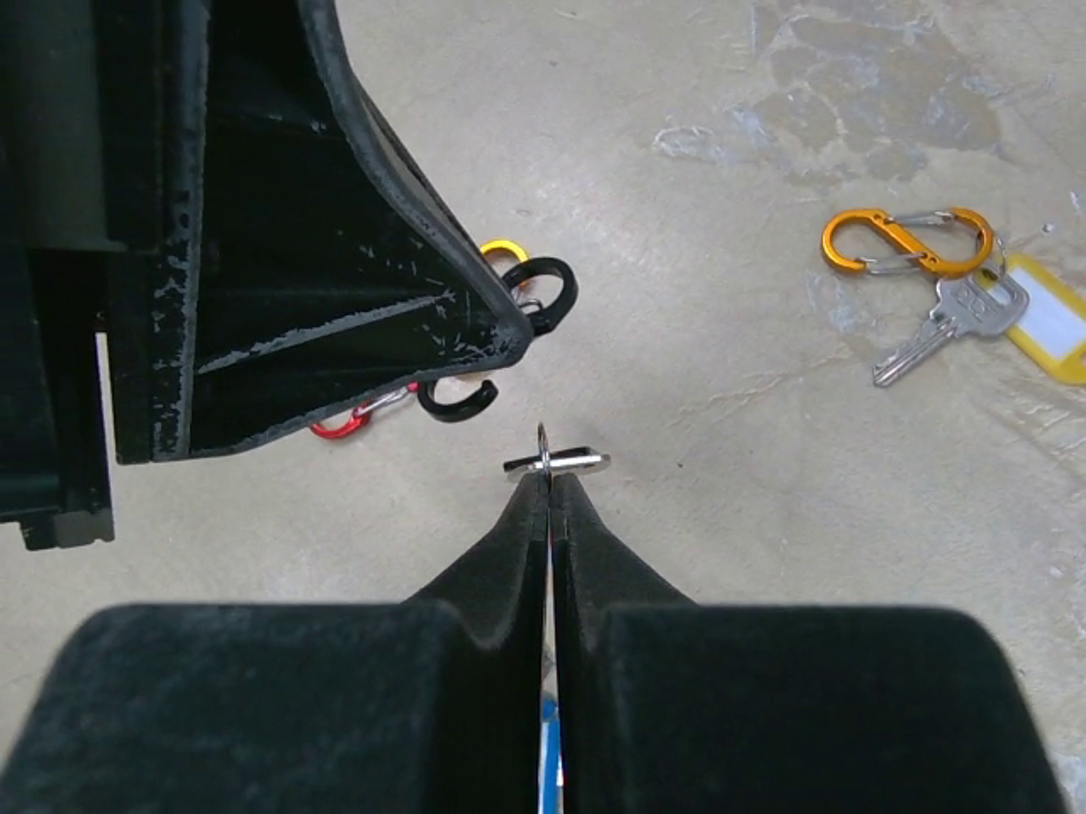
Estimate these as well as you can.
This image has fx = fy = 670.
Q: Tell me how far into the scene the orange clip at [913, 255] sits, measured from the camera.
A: About 21.3cm
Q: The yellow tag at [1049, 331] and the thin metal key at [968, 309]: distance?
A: About 2.5cm
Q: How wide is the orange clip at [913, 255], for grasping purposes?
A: About 1.9cm
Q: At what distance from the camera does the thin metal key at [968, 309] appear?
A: About 21.0cm
